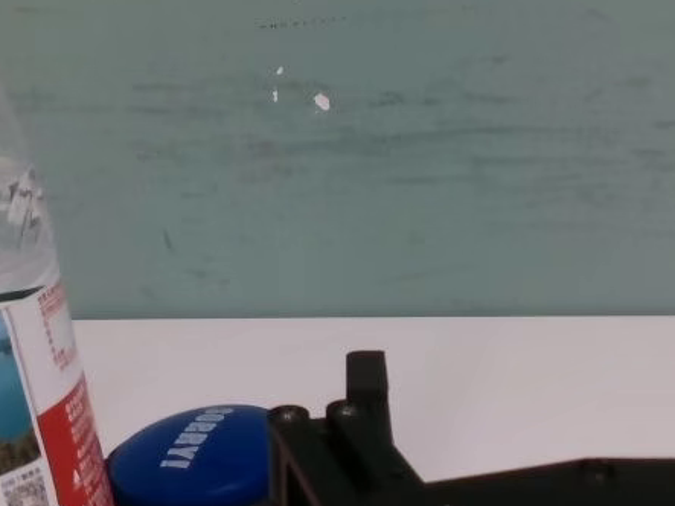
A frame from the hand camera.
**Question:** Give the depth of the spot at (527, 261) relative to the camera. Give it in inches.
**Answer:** 19.4 in

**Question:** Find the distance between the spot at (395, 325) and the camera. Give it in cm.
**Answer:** 51.2 cm

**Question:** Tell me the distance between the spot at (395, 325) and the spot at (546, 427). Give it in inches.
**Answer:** 5.8 in

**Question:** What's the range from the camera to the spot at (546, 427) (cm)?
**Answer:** 37.7 cm

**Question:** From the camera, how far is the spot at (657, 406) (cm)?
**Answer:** 36.9 cm

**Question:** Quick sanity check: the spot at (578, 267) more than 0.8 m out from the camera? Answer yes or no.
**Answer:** no

